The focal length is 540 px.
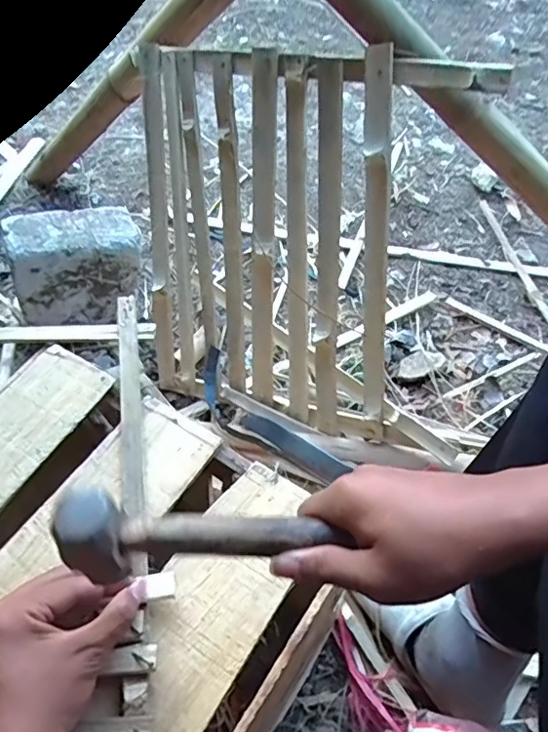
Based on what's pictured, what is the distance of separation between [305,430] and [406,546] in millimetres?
529

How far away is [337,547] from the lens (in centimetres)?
31.7

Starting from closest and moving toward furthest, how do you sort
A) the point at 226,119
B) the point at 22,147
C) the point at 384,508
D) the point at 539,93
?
1. the point at 384,508
2. the point at 226,119
3. the point at 22,147
4. the point at 539,93

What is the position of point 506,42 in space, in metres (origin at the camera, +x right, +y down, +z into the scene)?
(0.659, -0.915, 1.539)

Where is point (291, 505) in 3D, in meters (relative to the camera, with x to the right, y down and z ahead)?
(0.014, 0.118, 0.461)

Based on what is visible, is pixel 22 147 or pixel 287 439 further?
pixel 22 147

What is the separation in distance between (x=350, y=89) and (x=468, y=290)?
567mm

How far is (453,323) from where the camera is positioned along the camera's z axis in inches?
39.88

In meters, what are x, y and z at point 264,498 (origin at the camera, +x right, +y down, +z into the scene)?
(-0.008, 0.113, 0.464)

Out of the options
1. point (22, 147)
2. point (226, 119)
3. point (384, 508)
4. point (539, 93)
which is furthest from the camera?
point (539, 93)

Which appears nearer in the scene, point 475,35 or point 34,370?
point 34,370

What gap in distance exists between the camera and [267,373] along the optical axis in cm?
83.2

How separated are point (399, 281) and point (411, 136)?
46.5 cm

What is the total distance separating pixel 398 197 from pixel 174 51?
2.104 ft

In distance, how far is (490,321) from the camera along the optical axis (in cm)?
102.5

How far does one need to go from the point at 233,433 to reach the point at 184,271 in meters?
0.255

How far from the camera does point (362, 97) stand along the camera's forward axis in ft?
1.971

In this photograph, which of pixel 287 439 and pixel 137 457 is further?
pixel 287 439

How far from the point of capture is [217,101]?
0.693 m

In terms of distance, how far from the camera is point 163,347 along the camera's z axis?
2.963ft

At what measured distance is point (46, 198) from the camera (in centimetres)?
114.4

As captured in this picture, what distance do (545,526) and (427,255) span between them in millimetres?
904

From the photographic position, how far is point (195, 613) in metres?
0.416
